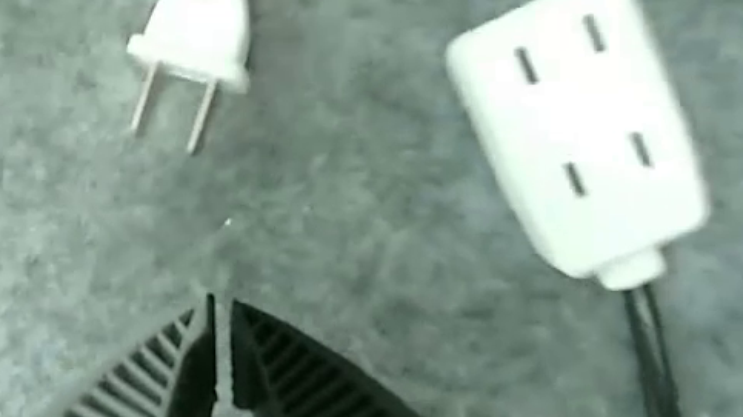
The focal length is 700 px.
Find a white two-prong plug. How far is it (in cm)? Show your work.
Position in the image: (194, 39)
Endpoints: (151, 14), (249, 23)
Span in the image = sqrt((249 - 151)**2 + (23 - 14)**2) = 98 px
True span ~ 1.8 cm
Distance from the camera = focal length * true span / span in the image = 700 * 1.8 / 98 = 12.9 cm
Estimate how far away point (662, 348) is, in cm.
12.7
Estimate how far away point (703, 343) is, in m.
0.128
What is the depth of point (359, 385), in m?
0.099
